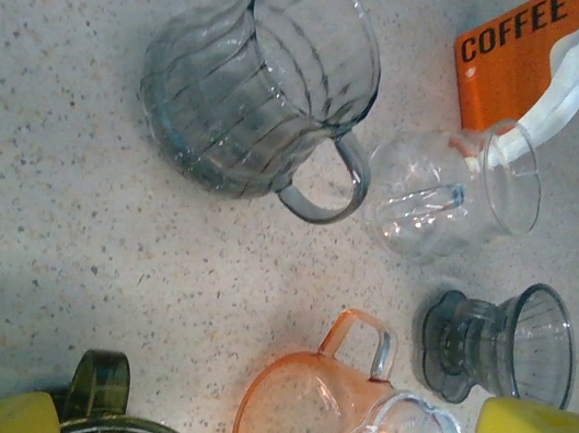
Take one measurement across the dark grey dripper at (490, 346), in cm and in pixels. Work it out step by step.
Actual size ≈ 12.4 cm
Edges: (414, 346), (572, 346)
Apparent size = 572 - 414 = 158 px
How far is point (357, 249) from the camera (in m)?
0.325
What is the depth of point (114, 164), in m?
0.226
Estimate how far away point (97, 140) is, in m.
0.222
